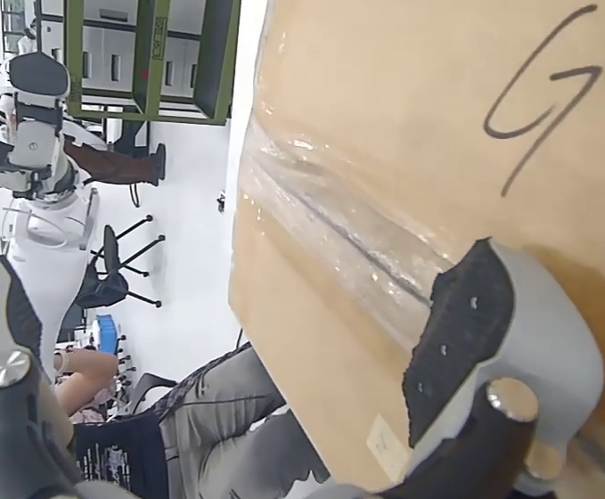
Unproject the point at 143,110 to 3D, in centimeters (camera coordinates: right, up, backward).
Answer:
(-65.7, 58.2, -167.6)

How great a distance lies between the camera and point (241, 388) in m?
1.00

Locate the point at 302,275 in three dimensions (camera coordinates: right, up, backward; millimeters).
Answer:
(0, -12, -205)

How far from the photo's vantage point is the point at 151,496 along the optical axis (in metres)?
0.96

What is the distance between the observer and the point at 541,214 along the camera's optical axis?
0.11 metres

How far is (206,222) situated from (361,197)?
2416 millimetres

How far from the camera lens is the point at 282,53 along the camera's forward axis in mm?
198

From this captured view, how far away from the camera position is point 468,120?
123 millimetres

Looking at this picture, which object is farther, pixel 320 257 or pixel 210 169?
pixel 210 169

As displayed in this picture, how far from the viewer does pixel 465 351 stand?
0.09m

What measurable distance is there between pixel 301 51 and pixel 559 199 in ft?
0.41

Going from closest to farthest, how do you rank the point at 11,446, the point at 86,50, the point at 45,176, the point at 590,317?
the point at 11,446, the point at 590,317, the point at 45,176, the point at 86,50

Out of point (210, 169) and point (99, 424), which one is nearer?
point (99, 424)

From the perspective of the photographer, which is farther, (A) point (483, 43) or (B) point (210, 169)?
(B) point (210, 169)

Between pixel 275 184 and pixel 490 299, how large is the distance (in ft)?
0.47

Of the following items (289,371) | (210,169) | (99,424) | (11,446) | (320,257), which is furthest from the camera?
(210,169)

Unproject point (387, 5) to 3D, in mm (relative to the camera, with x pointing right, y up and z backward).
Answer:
(29, 83, -145)

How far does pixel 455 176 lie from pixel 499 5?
46mm

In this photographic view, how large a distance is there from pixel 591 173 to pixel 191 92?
201.4cm

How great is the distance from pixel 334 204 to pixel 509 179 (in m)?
0.07

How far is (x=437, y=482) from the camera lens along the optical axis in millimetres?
65

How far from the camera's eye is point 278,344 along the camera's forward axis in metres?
0.24

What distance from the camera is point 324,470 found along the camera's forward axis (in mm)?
887
